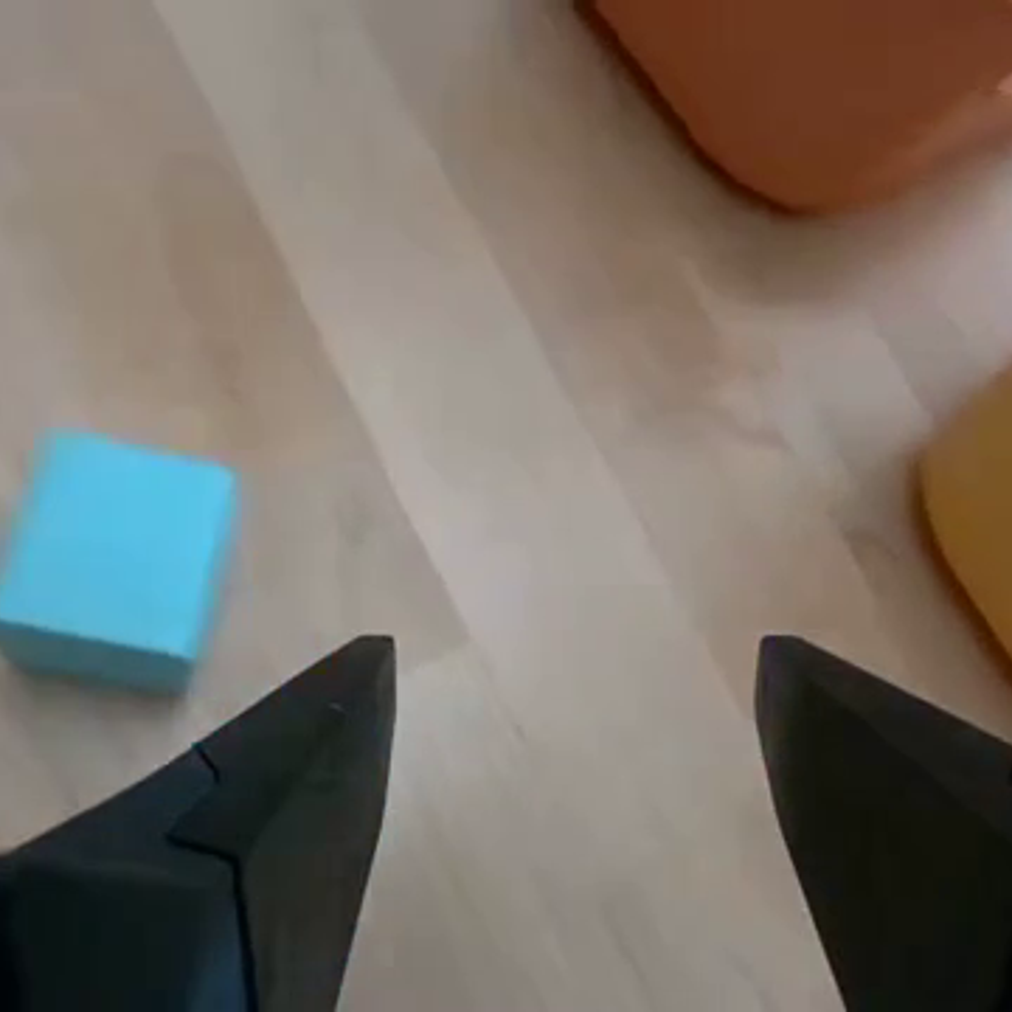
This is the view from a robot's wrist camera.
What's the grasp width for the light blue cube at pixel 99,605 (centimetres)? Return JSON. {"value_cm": 2.9}
